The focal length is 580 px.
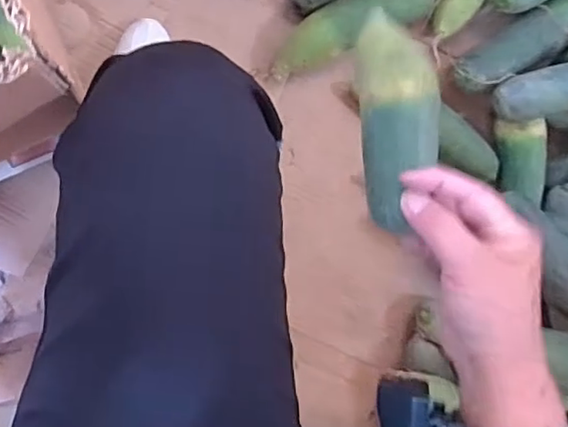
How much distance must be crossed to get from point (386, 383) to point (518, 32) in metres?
0.60

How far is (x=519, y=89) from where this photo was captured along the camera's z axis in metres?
0.79

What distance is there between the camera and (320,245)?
884 millimetres

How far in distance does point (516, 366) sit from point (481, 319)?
0.03 m

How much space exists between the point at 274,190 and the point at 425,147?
117 millimetres

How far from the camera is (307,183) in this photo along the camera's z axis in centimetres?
86.3

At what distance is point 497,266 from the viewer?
1.268 feet

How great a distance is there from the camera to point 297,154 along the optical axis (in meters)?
0.85

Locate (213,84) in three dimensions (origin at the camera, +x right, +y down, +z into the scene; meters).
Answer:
(-0.041, -0.074, 0.329)

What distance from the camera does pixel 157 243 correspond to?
33.9 centimetres

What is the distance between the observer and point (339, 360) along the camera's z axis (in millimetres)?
902

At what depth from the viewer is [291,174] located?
0.86 meters

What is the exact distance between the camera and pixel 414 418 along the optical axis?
0.40 metres

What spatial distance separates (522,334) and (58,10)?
60.8 cm

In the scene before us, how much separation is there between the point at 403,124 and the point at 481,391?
0.546 feet

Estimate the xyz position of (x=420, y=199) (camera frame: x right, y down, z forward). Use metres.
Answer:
(0.081, -0.012, 0.405)

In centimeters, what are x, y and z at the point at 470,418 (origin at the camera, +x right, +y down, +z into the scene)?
(10.5, 11.9, 41.3)
